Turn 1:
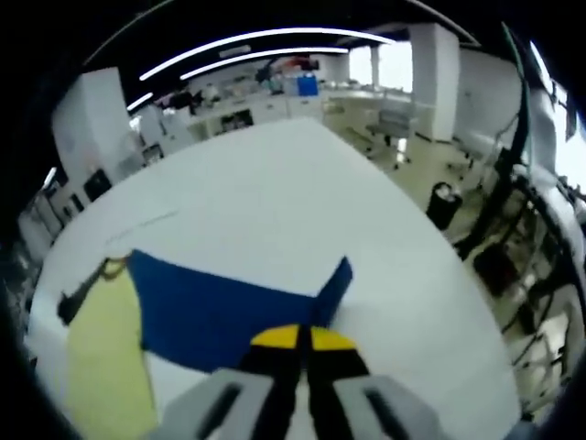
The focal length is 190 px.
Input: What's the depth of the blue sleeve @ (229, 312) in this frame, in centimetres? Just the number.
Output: 20.7
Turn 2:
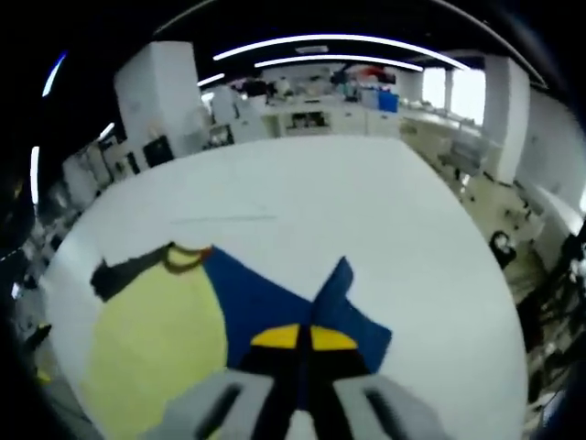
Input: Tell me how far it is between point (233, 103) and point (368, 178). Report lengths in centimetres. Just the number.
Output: 215.2
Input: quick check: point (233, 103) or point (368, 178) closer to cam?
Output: point (368, 178)
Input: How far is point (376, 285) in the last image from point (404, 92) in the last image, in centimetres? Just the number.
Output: 611.6
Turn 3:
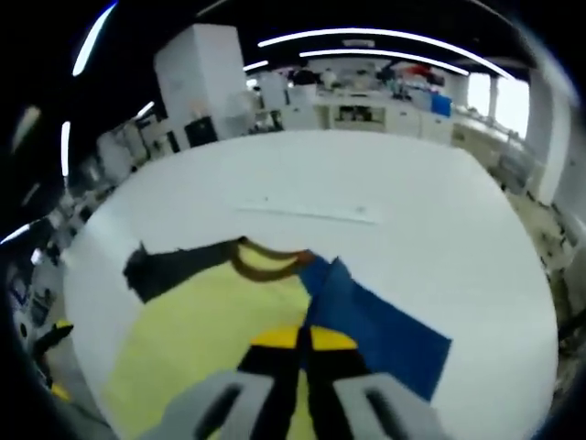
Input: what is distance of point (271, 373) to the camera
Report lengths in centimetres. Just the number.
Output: 6.3
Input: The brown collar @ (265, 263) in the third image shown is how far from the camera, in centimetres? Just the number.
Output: 28.6
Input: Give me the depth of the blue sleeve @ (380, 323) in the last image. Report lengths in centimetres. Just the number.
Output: 19.6
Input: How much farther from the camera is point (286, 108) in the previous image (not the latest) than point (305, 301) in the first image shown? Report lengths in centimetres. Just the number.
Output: 195.8
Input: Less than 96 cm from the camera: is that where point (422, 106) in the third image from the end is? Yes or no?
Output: no
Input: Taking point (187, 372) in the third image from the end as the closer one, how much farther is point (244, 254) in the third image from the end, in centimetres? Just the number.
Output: 11.3
